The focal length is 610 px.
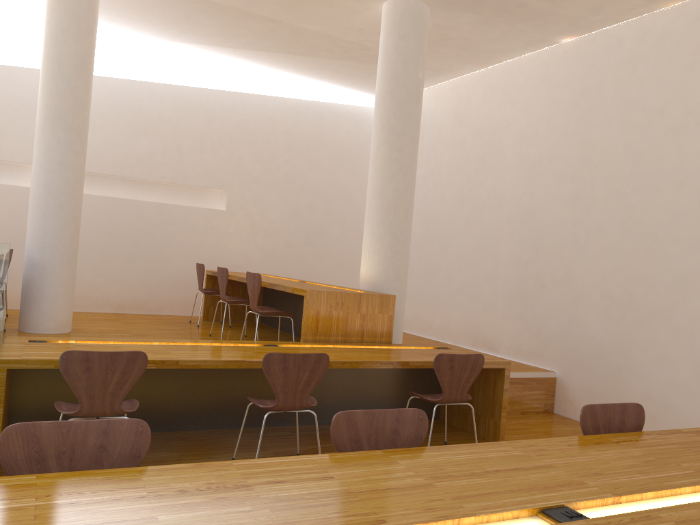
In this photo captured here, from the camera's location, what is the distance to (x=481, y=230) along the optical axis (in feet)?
21.9

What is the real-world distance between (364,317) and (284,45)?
3665 mm

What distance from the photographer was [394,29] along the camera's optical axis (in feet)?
17.3

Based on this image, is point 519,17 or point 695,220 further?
point 519,17

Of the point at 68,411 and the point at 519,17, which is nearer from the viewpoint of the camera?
the point at 68,411

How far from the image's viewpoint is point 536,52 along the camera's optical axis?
6.12m

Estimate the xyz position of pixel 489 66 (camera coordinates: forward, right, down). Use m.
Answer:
(6.77, 1.55, -2.19)

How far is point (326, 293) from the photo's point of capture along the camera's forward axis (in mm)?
4511

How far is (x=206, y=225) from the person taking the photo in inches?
305

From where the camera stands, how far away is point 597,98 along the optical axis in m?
5.38

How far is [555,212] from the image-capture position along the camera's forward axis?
225 inches

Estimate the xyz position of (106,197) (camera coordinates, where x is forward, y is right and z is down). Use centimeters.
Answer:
(720, -289, -77)

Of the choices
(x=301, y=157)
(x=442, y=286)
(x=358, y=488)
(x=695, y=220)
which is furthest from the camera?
(x=301, y=157)

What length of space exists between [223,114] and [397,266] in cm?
378

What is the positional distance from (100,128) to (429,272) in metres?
4.30

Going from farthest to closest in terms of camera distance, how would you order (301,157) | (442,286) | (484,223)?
(301,157) → (442,286) → (484,223)

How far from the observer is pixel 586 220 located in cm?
538

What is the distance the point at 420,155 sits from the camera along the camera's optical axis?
312 inches

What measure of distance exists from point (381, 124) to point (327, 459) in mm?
3926

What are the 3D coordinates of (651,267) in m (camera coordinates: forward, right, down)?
(4.77, 2.37, 0.04)

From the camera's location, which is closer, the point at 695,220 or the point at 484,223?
the point at 695,220

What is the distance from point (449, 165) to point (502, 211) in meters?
1.19

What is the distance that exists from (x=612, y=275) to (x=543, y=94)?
79.1 inches
